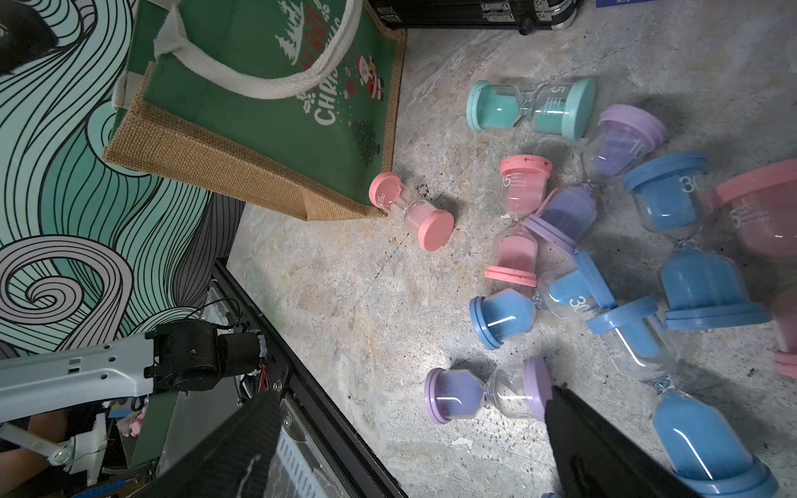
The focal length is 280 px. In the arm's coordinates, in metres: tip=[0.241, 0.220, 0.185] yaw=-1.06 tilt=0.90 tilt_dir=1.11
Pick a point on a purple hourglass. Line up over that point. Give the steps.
Purple hourglass: at (487, 395)
Going straight down, the gripper lands at: (525, 358)
Offset right in the picture ≈ -0.036 m
Offset up in the picture ≈ -0.031 m
Picture right, in the arm's axes = (cos(yaw), sin(yaw)) = (cos(-1.06), sin(-1.06)) = (0.489, -0.872)
Picture up, in the arm's axes = (-sin(yaw), cos(yaw)) = (0.872, 0.489)
Move = offset right · picture right + offset up · picture up = -0.036 · (0.489, -0.872) + (-0.031) · (0.872, 0.489) = (-0.045, 0.016) m
Target = tip + move = (0.241, 0.220) + (-0.045, 0.016) = (0.196, 0.236) m
Distance to move = √((-0.045)² + 0.016²) = 0.048 m
Lined up before the move (within 0.02 m)? 0.048 ≥ 0.02, so no
